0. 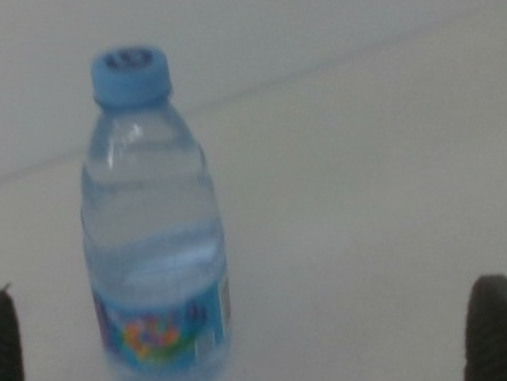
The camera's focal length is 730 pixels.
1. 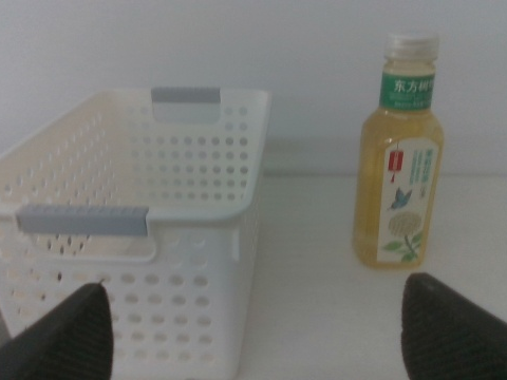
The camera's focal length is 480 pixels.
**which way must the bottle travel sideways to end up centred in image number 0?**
right

